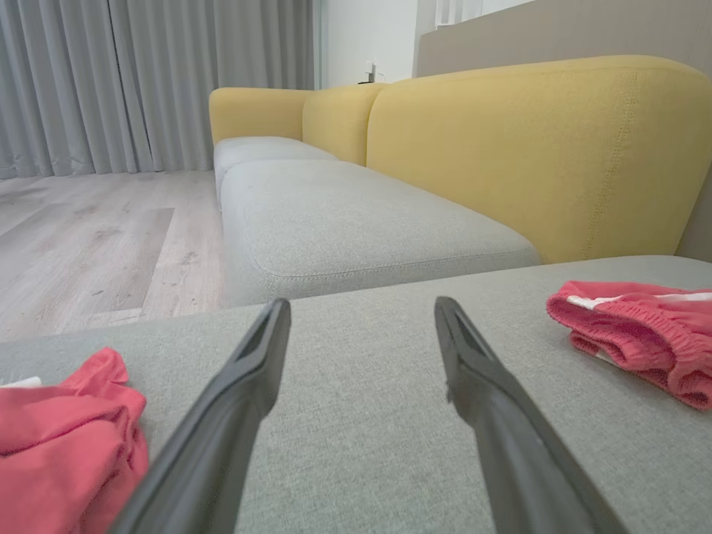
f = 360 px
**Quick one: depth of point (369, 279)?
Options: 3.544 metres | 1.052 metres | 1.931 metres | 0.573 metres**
0.573 metres

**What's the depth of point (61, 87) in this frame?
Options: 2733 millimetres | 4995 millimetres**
2733 millimetres

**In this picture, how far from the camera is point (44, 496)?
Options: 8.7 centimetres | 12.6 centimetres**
12.6 centimetres

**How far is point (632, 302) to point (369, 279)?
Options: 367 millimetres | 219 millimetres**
367 millimetres

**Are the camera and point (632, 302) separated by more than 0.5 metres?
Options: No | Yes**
No

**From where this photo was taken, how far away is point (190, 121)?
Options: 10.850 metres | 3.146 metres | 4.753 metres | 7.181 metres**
3.146 metres

